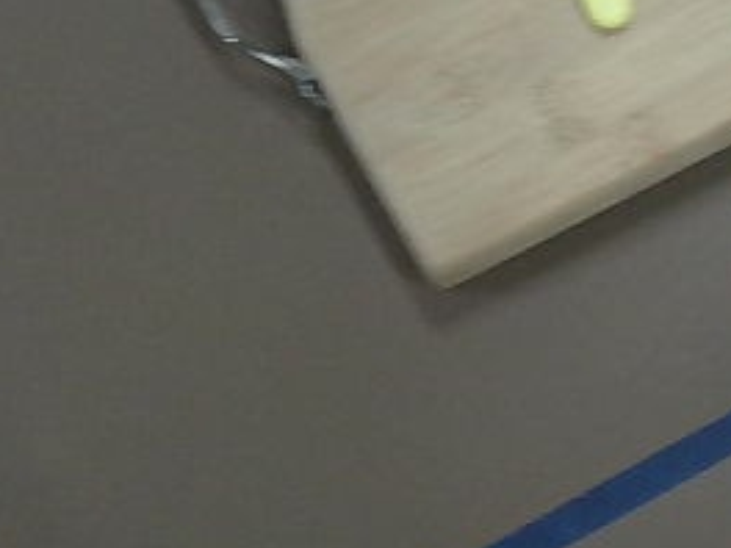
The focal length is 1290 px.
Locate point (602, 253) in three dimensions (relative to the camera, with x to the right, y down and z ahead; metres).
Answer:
(0.064, -0.006, 0.347)

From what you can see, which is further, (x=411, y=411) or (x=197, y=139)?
(x=197, y=139)

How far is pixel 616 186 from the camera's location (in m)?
0.337

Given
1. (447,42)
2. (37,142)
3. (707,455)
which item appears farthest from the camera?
(37,142)

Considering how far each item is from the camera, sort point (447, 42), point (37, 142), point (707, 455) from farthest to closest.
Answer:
point (37, 142) > point (447, 42) > point (707, 455)

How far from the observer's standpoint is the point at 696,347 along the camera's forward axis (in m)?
0.337

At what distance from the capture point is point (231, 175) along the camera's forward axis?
1.197 ft

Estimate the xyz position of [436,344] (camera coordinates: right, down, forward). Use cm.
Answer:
(1.9, 1.9, 34.5)

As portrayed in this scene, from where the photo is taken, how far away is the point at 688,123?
1.110 feet

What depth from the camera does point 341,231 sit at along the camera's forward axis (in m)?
0.357

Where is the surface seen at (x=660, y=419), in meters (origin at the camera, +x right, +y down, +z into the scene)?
(0.077, 0.038, 0.333)

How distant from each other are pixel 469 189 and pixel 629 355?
0.061 meters

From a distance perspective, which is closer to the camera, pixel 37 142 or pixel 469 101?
pixel 469 101

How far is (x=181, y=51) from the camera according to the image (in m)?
0.377

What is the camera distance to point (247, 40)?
37.2cm

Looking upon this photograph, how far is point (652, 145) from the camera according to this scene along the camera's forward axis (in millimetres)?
338

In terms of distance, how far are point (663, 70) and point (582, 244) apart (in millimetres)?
51

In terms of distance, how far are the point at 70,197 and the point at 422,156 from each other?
0.331 feet

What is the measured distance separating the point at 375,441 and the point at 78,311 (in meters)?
0.090

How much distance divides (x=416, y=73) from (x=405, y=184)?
0.031 metres

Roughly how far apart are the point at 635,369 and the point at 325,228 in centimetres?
9.3

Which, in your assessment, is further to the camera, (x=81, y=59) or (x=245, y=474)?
(x=81, y=59)

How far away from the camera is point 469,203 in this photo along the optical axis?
33.8cm
